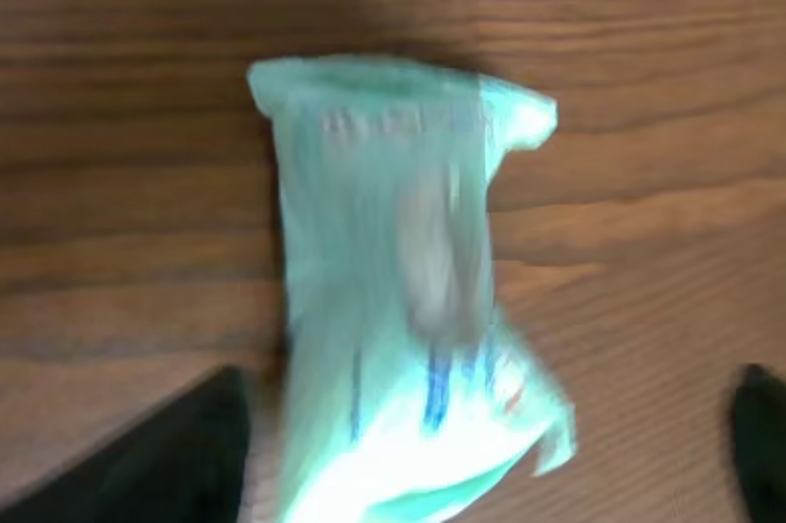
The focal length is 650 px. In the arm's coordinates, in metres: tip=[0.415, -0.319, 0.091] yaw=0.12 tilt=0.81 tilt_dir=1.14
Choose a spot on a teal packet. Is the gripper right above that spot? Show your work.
Teal packet: at (424, 399)
Going straight down, the gripper lands at: (336, 367)
Gap right in the picture ≈ 0.018 m
Gap up in the picture ≈ -0.007 m
Picture right, in the arm's axes = (cos(yaw), sin(yaw)) = (cos(0.12), sin(0.12)) = (0.993, 0.120)
Picture up, in the arm's axes = (-sin(yaw), cos(yaw)) = (-0.120, 0.993)
Move = gap right × picture right + gap up × picture up = 0.018 × (0.993, 0.120) + (-0.007) × (-0.120, 0.993) = (0.019, -0.005) m
New position = tip + move = (0.415, -0.319) + (0.019, -0.005) = (0.434, -0.324) m
Distance to move = √(0.019² + (-0.005)²) = 0.01965 m
Lined up (within 0.02 m)? 0.01965 < 0.02, so yes
